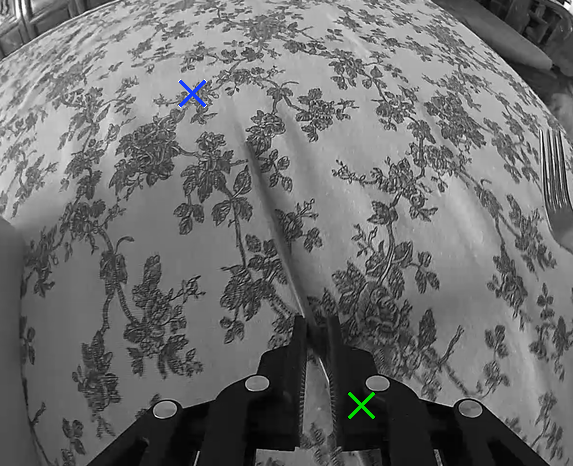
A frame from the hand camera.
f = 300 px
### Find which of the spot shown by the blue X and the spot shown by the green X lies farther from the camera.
The spot shown by the blue X is more distant.

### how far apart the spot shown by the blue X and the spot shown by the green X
approx 0.224 m

